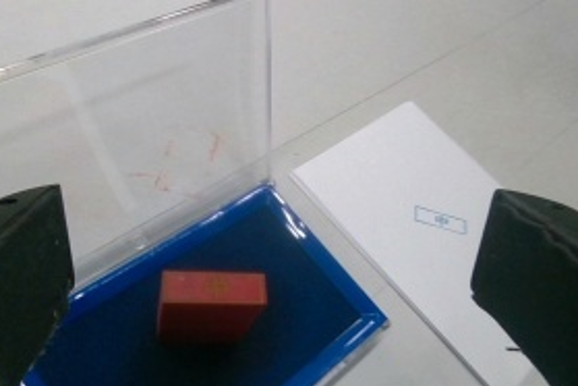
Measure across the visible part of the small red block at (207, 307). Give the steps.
True size ≈ 3.4 cm
Opposite edges: (158, 307), (264, 307)
Size in the image = 264 - 158 = 106 px
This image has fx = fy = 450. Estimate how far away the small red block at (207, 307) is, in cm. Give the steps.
Distance = focal length * true size / size in the image = 450 * 3.4 / 106 = 14.4 cm
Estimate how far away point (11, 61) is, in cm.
23.5
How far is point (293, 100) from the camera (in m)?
0.264
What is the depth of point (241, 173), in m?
0.229
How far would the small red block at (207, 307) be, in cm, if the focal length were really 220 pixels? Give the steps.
Distance = focal length * true size / size in the image = 220 * 3.4 / 106 = 7.1 cm
